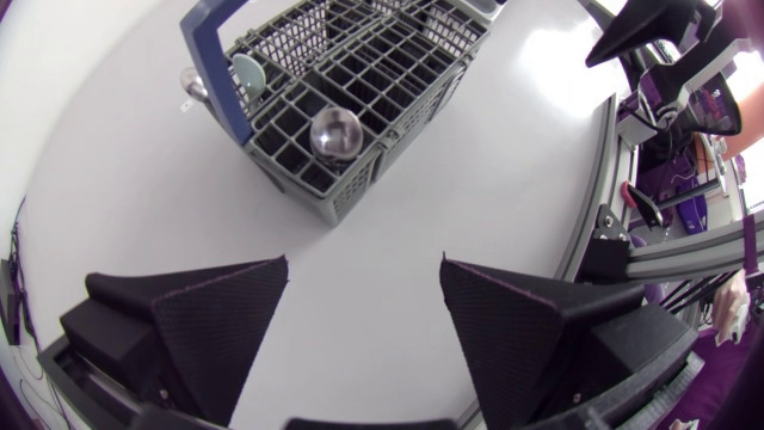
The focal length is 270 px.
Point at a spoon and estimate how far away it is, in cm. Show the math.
Location: (336, 133)
Edges: (336, 108), (336, 163)
Size in pixels = 163 - 108 = 55 px
Real size ≈ 3.0 cm
Depth = focal length · real size / size in pixels = 270 · 3.0 / 55 = 14.7 cm
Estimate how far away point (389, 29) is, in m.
0.185
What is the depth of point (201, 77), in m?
0.102
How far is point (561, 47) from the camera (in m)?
0.385
